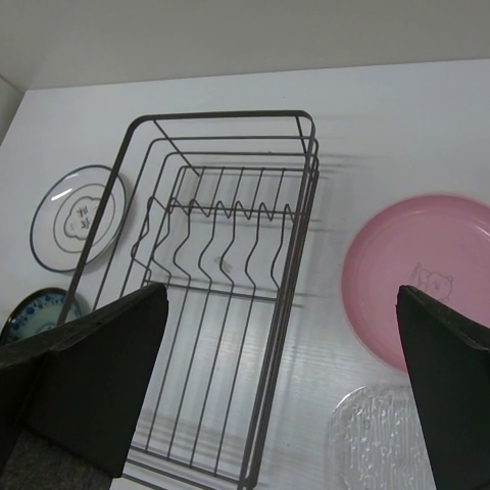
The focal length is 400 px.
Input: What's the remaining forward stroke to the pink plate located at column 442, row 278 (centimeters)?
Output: around 16.7 centimeters
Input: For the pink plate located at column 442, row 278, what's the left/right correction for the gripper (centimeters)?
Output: right 16.2 centimeters
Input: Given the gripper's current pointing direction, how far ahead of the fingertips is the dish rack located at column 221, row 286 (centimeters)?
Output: around 20.5 centimeters
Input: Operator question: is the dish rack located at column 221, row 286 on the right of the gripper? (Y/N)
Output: N
